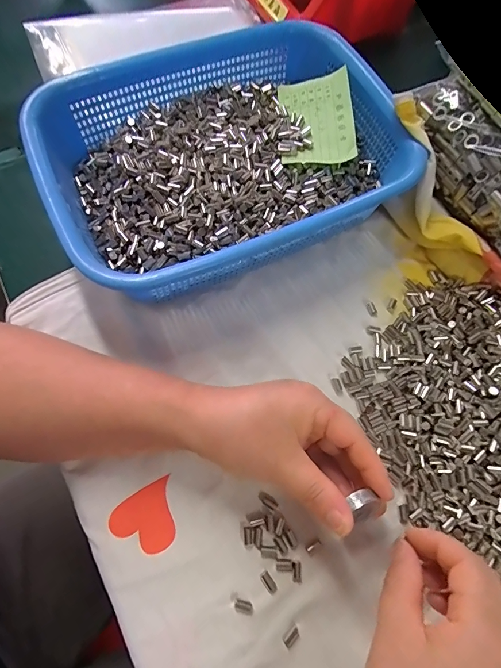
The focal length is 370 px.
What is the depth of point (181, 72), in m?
0.281
